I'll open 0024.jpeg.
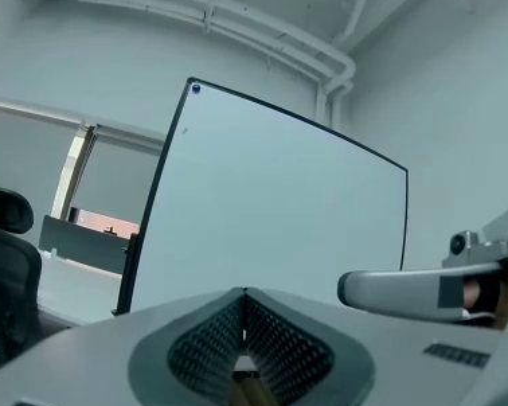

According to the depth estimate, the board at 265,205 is 669 mm from the camera.
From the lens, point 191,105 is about 600 mm away.
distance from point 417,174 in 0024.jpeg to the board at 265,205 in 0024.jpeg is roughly 1149 mm
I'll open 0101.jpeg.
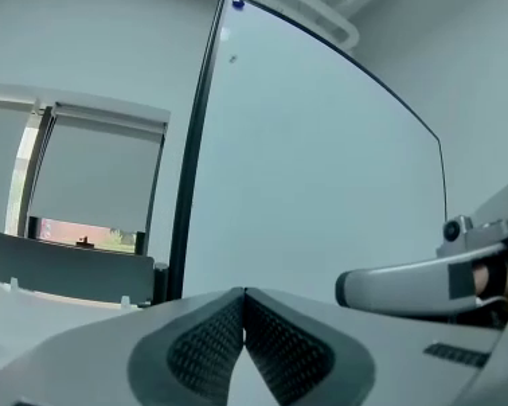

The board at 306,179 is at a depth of 362 mm.
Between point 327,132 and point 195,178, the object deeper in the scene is point 327,132.
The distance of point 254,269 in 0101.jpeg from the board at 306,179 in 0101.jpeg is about 180 mm.
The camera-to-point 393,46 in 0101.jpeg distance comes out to 1227 mm.
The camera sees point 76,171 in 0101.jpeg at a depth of 860 mm.
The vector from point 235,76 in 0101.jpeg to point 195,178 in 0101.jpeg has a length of 188 mm.
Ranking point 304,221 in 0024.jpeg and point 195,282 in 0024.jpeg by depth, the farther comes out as point 304,221 in 0024.jpeg.
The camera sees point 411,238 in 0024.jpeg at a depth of 1098 mm.
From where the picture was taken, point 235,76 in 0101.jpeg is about 303 mm away.
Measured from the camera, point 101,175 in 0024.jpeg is 1254 mm away.
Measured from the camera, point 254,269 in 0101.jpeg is 308 mm away.
